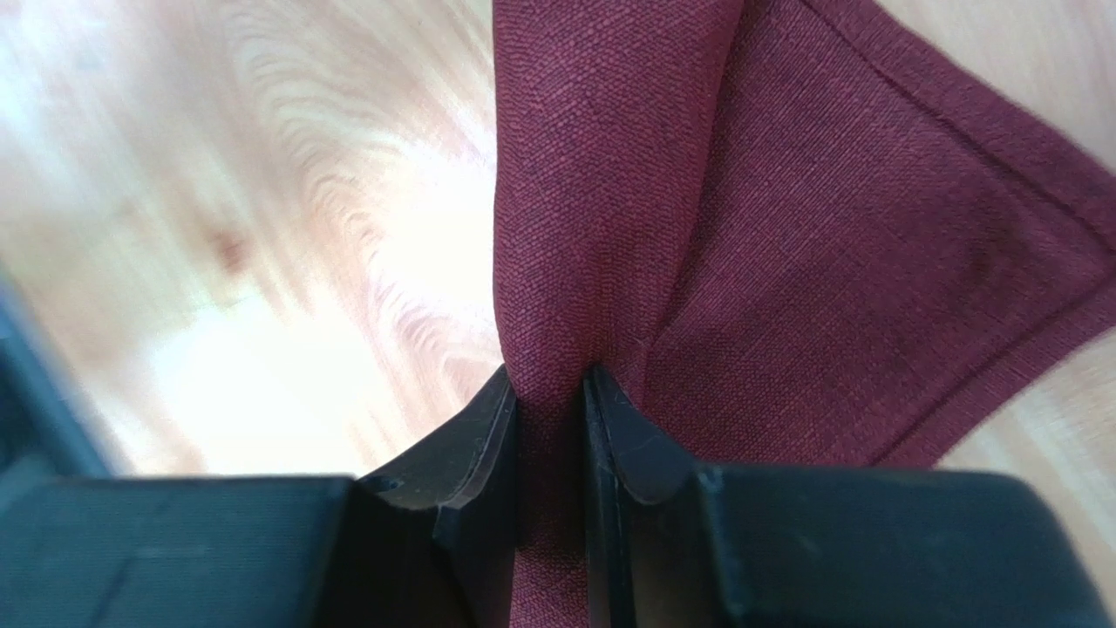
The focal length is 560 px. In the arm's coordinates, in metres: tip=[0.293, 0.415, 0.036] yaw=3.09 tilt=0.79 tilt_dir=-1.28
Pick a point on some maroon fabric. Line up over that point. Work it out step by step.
Maroon fabric: pixel (804, 232)
Spot straight below the gripper: (567, 362)
Gap right in the image ≈ 0.062 m
Gap up in the image ≈ 0.037 m
Image right, in the arm's axes = (cos(yaw), sin(yaw)) = (cos(3.09), sin(3.09)) = (-0.999, 0.052)
Image up, in the arm's axes = (-sin(yaw), cos(yaw)) = (-0.052, -0.999)
Move = gap right × image right + gap up × image up = 0.062 × (-0.999, 0.052) + 0.037 × (-0.052, -0.999) = (-0.064, -0.034) m
Target = tip + move = (0.293, 0.415) + (-0.064, -0.034) = (0.229, 0.381) m
Length of the move = √((-0.064)² + (-0.034)²) = 0.072 m
Lined up already (within 0.02 m)? 0.072 ≥ 0.02, so no
